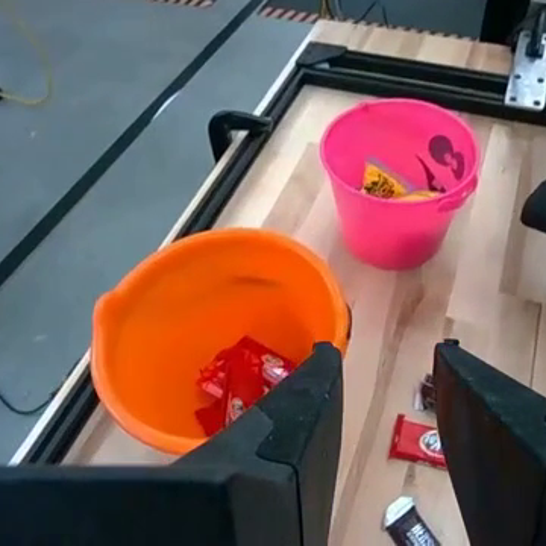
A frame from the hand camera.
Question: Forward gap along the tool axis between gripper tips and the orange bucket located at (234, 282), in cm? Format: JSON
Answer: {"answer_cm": 27.7}

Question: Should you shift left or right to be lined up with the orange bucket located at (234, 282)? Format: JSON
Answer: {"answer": "left"}

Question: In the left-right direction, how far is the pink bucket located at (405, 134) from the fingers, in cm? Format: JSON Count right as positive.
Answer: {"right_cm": 5.3}

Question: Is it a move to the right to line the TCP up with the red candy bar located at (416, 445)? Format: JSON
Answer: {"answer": true}

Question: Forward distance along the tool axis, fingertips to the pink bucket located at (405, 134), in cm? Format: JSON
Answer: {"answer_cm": 44.1}

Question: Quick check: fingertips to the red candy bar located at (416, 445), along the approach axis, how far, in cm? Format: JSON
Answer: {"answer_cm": 23.1}

